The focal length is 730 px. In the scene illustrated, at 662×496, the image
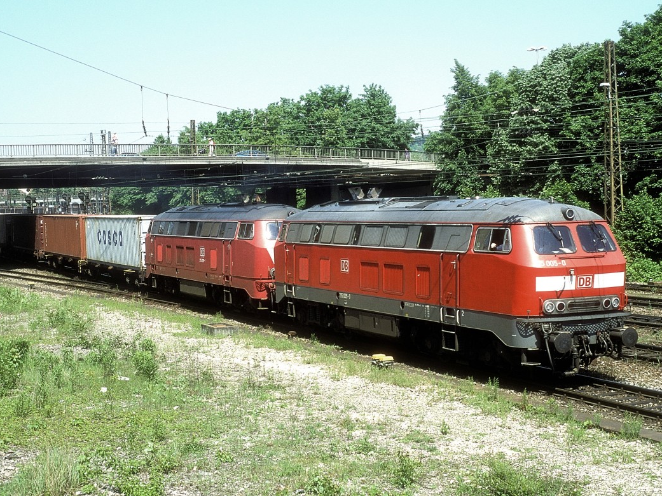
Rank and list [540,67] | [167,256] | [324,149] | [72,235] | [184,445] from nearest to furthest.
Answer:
[184,445] < [167,256] < [72,235] < [540,67] < [324,149]

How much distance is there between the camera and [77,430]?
11550 mm

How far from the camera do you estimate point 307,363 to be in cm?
1778

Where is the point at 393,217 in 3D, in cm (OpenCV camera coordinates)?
(153, -75, 1790)

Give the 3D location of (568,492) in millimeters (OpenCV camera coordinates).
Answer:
(2832, 2924, 8654)

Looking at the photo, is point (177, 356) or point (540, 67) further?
point (540, 67)

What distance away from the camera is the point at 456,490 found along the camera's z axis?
8.96 meters

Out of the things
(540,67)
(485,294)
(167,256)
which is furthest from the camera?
(540,67)

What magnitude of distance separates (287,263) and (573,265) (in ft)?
33.0

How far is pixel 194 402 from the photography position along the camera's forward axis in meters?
13.5

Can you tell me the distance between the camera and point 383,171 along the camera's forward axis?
6611 cm

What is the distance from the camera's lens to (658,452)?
1047 centimetres

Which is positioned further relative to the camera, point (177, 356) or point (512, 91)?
point (512, 91)

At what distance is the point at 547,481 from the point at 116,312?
2116 cm

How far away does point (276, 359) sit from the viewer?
18.3m

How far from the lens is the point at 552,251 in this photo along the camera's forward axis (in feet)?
47.0

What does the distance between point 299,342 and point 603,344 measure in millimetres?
9105

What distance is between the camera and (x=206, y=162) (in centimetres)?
5326

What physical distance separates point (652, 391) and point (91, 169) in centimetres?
4635

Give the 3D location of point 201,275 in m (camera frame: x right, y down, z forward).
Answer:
(-4.88, 1.03, 27.51)

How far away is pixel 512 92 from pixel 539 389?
159 ft

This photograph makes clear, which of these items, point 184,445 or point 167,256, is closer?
point 184,445

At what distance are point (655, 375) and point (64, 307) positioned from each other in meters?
20.4
